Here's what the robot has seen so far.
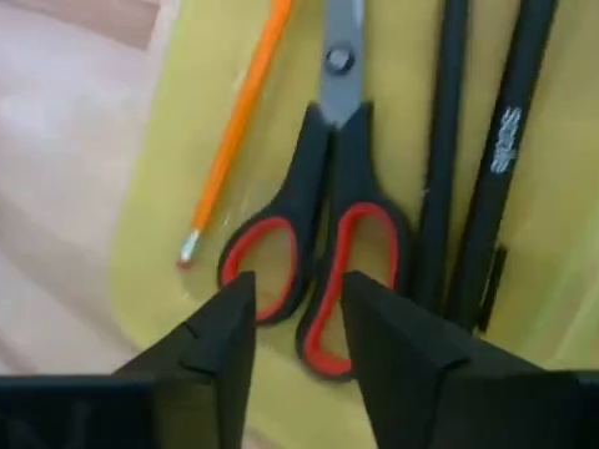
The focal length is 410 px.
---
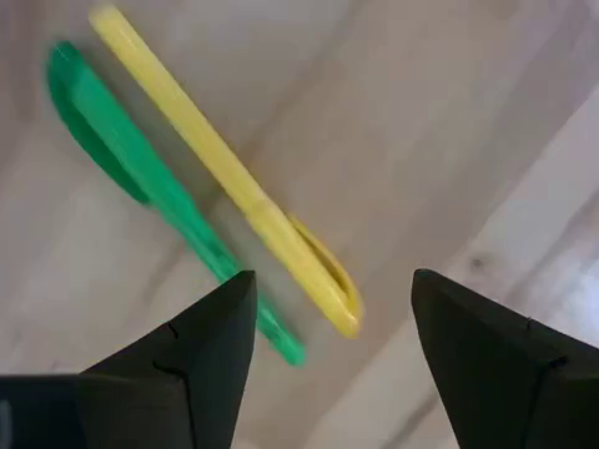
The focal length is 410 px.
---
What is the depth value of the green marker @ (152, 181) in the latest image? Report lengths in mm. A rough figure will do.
Maybe 151 mm.
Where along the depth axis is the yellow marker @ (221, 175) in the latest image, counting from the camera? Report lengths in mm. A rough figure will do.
Close to 151 mm.
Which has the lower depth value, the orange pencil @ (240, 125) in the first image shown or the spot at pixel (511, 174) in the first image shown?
I'd say the spot at pixel (511, 174) in the first image shown.
